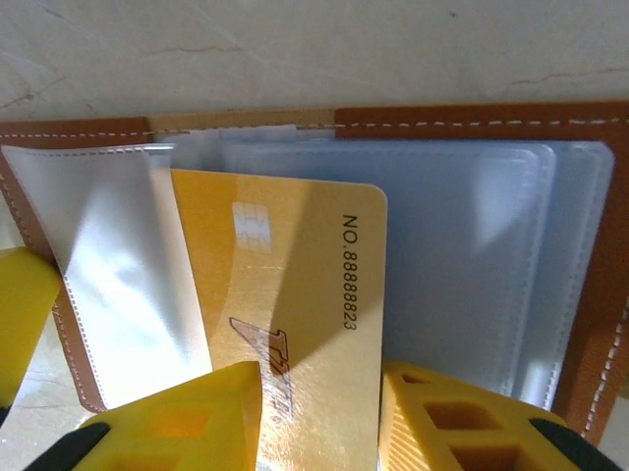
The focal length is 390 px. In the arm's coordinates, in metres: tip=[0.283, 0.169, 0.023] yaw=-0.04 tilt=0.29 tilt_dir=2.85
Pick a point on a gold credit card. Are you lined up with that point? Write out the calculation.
Gold credit card: pixel (287, 250)
Where the gripper would land: (316, 382)
Error right in the picture ≈ -0.005 m
Error up in the picture ≈ 0.036 m
Picture right, in the arm's axes = (cos(yaw), sin(yaw)) = (cos(-0.04), sin(-0.04)) = (0.999, -0.040)
Picture up, in the arm's axes = (-sin(yaw), cos(yaw)) = (0.040, 0.999)
Move = error right · picture right + error up · picture up = -0.005 · (0.999, -0.040) + 0.036 · (0.040, 0.999) = (-0.004, 0.036) m
Target = tip + move = (0.283, 0.169) + (-0.004, 0.036) = (0.279, 0.205) m
Distance to move = √((-0.004)² + 0.036²) = 0.036 m
Lined up (within 0.02 m)? 0.036 ≥ 0.02, so no
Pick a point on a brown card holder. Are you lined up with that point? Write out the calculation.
Brown card holder: pixel (597, 357)
Where the gripper would land: (316, 382)
Error right in the picture ≈ 0.059 m
Error up in the picture ≈ 0.013 m
Picture right, in the arm's axes = (cos(yaw), sin(yaw)) = (cos(-0.04), sin(-0.04)) = (0.999, -0.040)
Picture up, in the arm's axes = (-sin(yaw), cos(yaw)) = (0.040, 0.999)
Move = error right · picture right + error up · picture up = 0.059 · (0.999, -0.040) + 0.013 · (0.040, 0.999) = (0.059, 0.011) m
Target = tip + move = (0.283, 0.169) + (0.059, 0.011) = (0.342, 0.180) m
Distance to move = √(0.059² + 0.011²) = 0.060 m
Lined up (within 0.02 m)? 0.060 ≥ 0.02, so no
